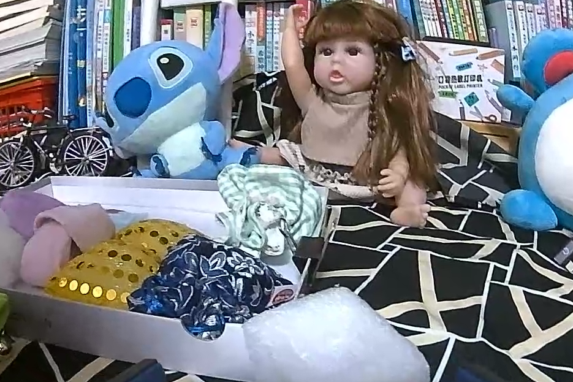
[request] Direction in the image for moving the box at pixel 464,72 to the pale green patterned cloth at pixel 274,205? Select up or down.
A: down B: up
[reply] A
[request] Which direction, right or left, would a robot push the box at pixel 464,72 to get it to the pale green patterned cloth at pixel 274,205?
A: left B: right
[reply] A
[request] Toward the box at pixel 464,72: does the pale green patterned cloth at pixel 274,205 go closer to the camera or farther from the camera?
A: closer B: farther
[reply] B
